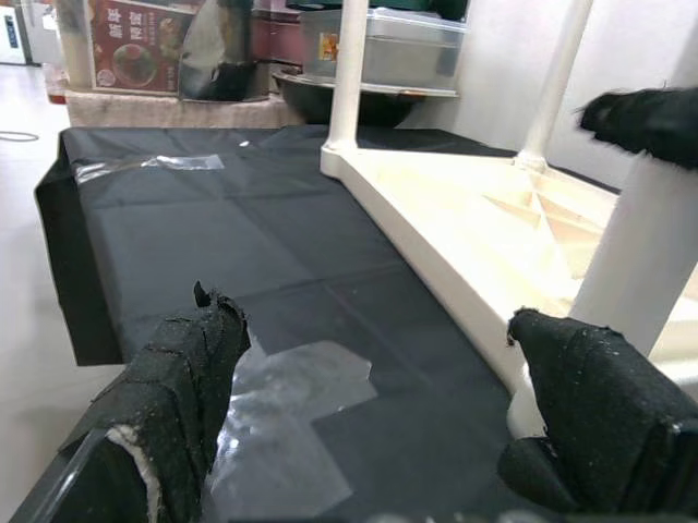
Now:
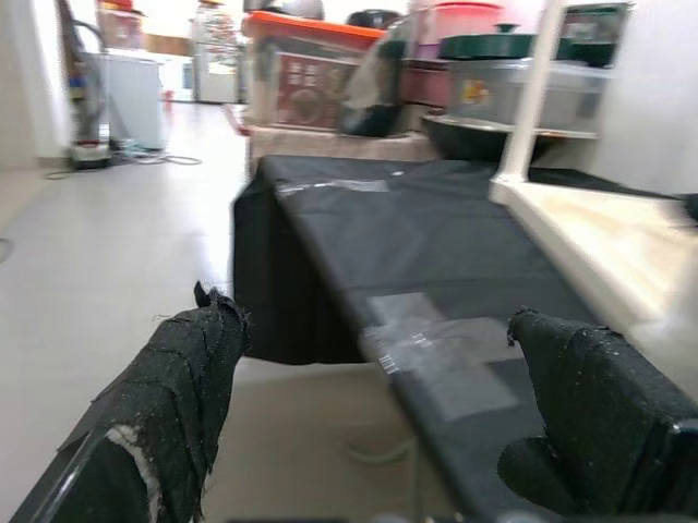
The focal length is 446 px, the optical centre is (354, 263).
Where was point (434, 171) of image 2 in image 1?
[287, 139]
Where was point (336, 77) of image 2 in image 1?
[170, 29]
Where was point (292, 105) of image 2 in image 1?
[117, 63]
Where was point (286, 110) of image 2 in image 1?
[109, 70]
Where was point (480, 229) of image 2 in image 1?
[329, 206]
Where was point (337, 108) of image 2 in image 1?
[176, 67]
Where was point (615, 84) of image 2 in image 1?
[469, 38]
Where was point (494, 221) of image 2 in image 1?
[347, 195]
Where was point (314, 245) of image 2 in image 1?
[102, 251]
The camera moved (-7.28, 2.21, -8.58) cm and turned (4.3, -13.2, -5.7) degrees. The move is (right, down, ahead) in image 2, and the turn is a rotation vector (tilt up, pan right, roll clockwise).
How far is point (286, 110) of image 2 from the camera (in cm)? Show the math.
Same point in image 1: (109, 70)
Lens distortion: small
Without the rotation = (109, 70) rotated by (-4.3, 13.2, 5.7) degrees = (250, 107)
Parallax in x = 250 - 286 = -36 px
Pixels from centre = 250 - 354 = -104 px
Depth = (focal length * move right - pixels from centre * move ahead) / parallax = (446 * (-7.28) - (-104) * (-8.58)) / (-36) = (-3246.88 - 892.32) / (-36) = -4139.2 / (-36) = 115.0 cm
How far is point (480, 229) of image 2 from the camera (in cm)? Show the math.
Same point in image 1: (329, 206)
Lens distortion: small
Without the rotation = (329, 206) rotated by (-4.3, 13.2, 5.7) degrees = (436, 242)
Parallax in x = 436 - 480 = -44 px
Pixels from centre = 436 - 354 = 82 px
Depth = (focal length * move right - pixels from centre * move ahead) / parallax = (446 * (-7.28) - 82 * (-8.58)) / (-44) = (-3246.88 - (-703.56)) / (-44) = -2543.32 / (-44) = 57.8 cm
